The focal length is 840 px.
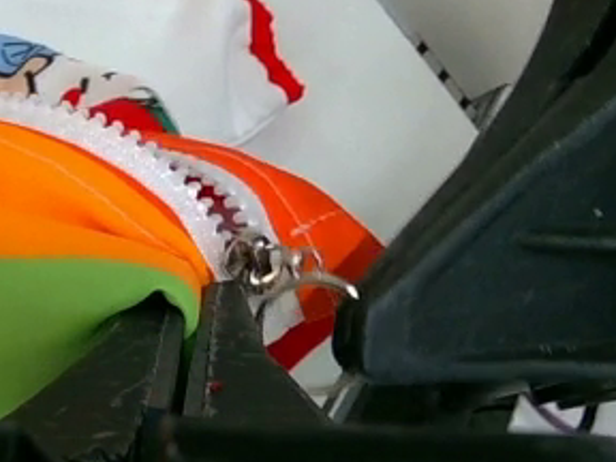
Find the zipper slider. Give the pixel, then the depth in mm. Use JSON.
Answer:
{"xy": [259, 264], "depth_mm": 157}

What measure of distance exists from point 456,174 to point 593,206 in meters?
0.03

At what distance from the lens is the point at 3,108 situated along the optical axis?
0.454 ft

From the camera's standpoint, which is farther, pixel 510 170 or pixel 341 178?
pixel 341 178

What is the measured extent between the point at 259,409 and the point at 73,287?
1.84 inches

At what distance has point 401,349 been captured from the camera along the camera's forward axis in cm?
14.0

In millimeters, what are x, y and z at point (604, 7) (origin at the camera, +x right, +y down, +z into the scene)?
(57, -44, 167)

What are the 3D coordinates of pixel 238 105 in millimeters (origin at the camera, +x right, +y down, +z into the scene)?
(-41, -73, 489)

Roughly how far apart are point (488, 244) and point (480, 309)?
11 millimetres

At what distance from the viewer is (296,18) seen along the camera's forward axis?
0.57 meters

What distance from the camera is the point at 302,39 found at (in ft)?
1.86

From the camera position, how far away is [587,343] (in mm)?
155

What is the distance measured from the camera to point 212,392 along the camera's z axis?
0.09 m

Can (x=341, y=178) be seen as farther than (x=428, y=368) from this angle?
Yes

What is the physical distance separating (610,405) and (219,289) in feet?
1.96

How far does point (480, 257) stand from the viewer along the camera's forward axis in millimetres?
145

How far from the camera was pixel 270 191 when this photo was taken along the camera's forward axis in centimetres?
16.7

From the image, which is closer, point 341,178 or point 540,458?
point 540,458
